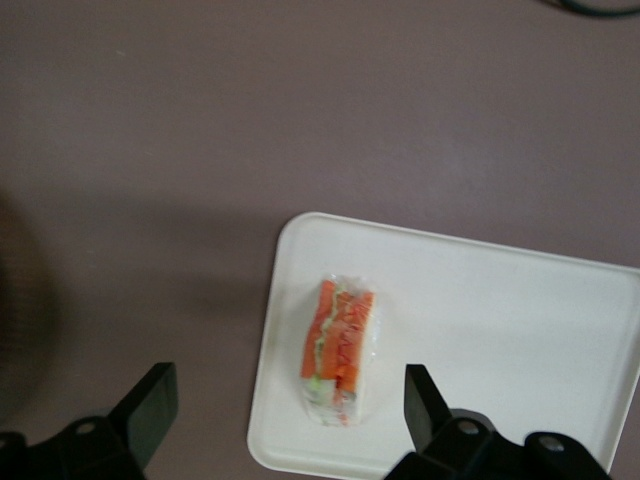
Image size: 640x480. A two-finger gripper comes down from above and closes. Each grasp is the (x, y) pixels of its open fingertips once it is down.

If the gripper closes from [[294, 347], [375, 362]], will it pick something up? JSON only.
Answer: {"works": true}

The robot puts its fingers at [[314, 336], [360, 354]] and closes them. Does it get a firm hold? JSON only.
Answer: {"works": false, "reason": "too_narrow"}

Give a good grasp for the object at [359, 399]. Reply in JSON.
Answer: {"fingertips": [[291, 353], [377, 361]]}

